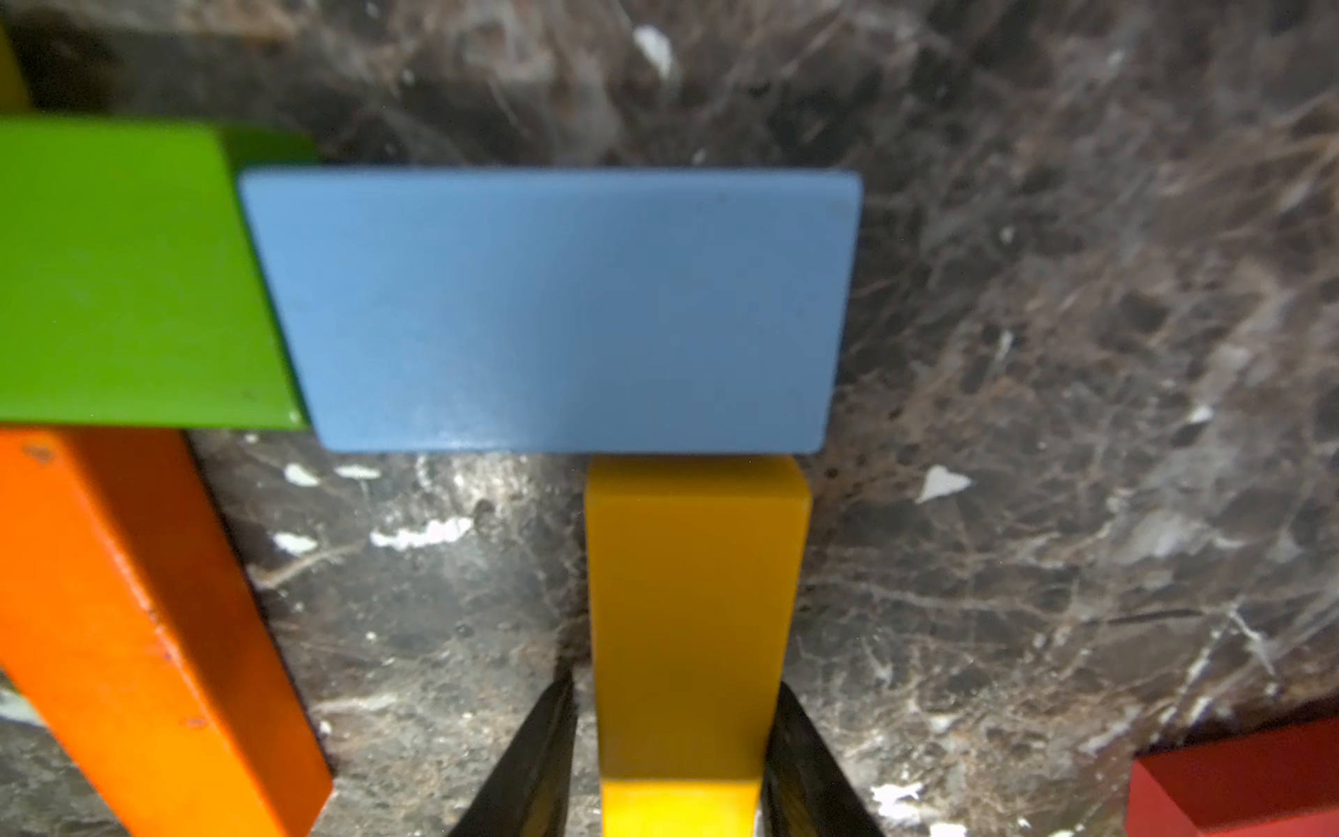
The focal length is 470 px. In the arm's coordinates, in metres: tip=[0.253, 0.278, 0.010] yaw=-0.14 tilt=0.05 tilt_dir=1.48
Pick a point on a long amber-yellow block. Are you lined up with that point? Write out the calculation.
Long amber-yellow block: at (694, 524)
Spot straight below the gripper: (666, 695)
Offset right in the image ≈ 0.003 m
Offset up in the image ≈ 0.050 m
Image right, in the arm's axes = (cos(yaw), sin(yaw)) = (cos(-0.14), sin(-0.14)) = (0.990, -0.140)
Image up, in the arm's axes = (-sin(yaw), cos(yaw)) = (0.140, 0.990)
Move = offset right · image right + offset up · image up = 0.003 · (0.990, -0.140) + 0.050 · (0.140, 0.990) = (0.010, 0.049) m
Goal = tip + move = (0.253, 0.278) + (0.010, 0.049) = (0.263, 0.327) m
Distance to move = √(0.010² + 0.049²) = 0.050 m
Lined up (within 0.02 m)? 0.050 ≥ 0.02, so no
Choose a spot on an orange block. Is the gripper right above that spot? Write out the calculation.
Orange block: at (137, 652)
Spot straight below the gripper: (666, 695)
Offset right in the image ≈ -0.080 m
Offset up in the image ≈ 0.027 m
Image right, in the arm's axes = (cos(yaw), sin(yaw)) = (cos(-0.14), sin(-0.14)) = (0.990, -0.140)
Image up, in the arm's axes = (-sin(yaw), cos(yaw)) = (0.140, 0.990)
Move = offset right · image right + offset up · image up = -0.080 · (0.990, -0.140) + 0.027 · (0.140, 0.990) = (-0.075, 0.038) m
Goal = tip + move = (0.253, 0.278) + (-0.075, 0.038) = (0.178, 0.316) m
Distance to move = √((-0.075)² + 0.038²) = 0.084 m
Lined up (within 0.02 m)? 0.084 ≥ 0.02, so no
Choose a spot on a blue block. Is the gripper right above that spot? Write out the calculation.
Blue block: at (504, 309)
Spot straight below the gripper: (666, 695)
Offset right in the image ≈ -0.018 m
Offset up in the image ≈ 0.075 m
Image right, in the arm's axes = (cos(yaw), sin(yaw)) = (cos(-0.14), sin(-0.14)) = (0.990, -0.140)
Image up, in the arm's axes = (-sin(yaw), cos(yaw)) = (0.140, 0.990)
Move = offset right · image right + offset up · image up = -0.018 · (0.990, -0.140) + 0.075 · (0.140, 0.990) = (-0.007, 0.077) m
Goal = tip + move = (0.253, 0.278) + (-0.007, 0.077) = (0.246, 0.355) m
Distance to move = √((-0.007)² + 0.077²) = 0.077 m
Lined up (within 0.02 m)? 0.077 ≥ 0.02, so no
